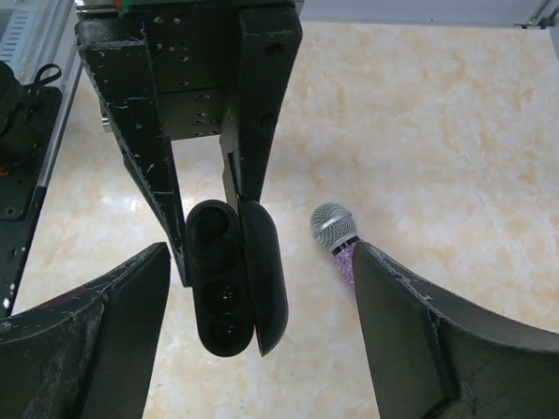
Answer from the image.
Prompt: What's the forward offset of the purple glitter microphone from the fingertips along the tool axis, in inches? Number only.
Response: 7.0

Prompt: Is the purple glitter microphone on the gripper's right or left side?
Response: right

